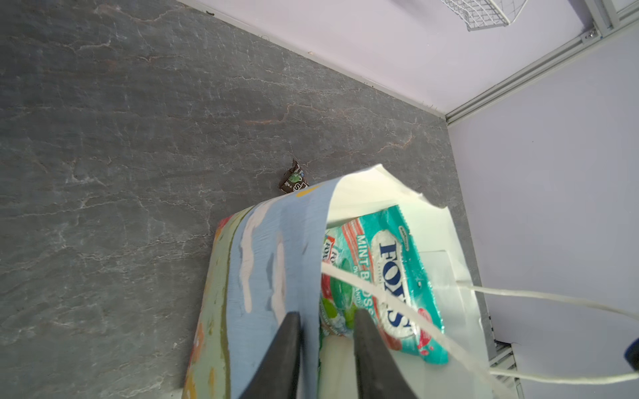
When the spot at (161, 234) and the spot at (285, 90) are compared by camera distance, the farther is the spot at (285, 90).
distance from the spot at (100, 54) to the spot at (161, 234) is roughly 25 cm
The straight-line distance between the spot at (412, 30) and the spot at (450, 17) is 8 cm.
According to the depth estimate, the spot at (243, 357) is 14 cm from the camera.
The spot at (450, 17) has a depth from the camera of 49 cm.
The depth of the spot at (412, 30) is 51 cm.
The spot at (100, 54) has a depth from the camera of 31 cm.
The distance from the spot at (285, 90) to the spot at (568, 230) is 76 cm.
